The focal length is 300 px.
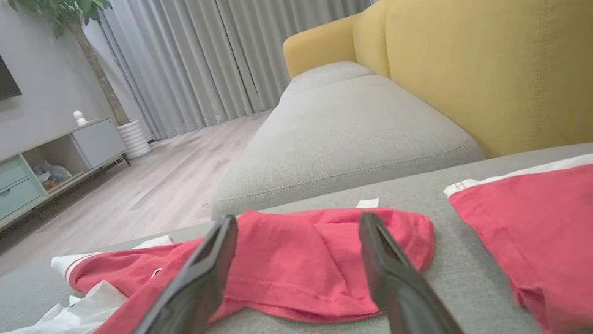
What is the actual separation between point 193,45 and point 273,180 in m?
3.457

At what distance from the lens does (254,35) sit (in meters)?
3.493

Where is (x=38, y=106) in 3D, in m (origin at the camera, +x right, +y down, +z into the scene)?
(-2.168, -0.512, 2.527)

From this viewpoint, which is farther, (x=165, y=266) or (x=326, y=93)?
(x=326, y=93)

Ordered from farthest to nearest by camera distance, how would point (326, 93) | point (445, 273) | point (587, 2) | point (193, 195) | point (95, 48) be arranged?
point (95, 48) → point (193, 195) → point (326, 93) → point (587, 2) → point (445, 273)

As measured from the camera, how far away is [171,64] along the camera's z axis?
3.646 metres

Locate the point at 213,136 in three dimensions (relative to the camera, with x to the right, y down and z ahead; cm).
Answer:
(-83.9, -30.5, 310.8)

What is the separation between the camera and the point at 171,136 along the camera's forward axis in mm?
3920

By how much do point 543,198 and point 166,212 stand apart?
5.331 feet

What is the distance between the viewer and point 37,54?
263.9cm

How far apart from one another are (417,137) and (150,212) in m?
1.501

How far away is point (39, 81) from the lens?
2594 mm

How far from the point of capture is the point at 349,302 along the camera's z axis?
205mm

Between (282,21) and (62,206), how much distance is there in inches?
108.42

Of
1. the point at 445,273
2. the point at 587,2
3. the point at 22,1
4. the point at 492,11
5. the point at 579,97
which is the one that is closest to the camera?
the point at 445,273

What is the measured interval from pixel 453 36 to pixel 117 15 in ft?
12.773

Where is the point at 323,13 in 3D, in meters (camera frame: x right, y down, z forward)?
(0.285, -1.619, 3.375)

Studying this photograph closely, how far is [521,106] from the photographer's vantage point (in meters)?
0.507

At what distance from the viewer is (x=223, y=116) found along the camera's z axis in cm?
383.1

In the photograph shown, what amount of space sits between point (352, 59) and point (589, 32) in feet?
7.654

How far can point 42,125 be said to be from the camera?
2.505 metres

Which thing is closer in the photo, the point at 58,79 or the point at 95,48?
the point at 58,79
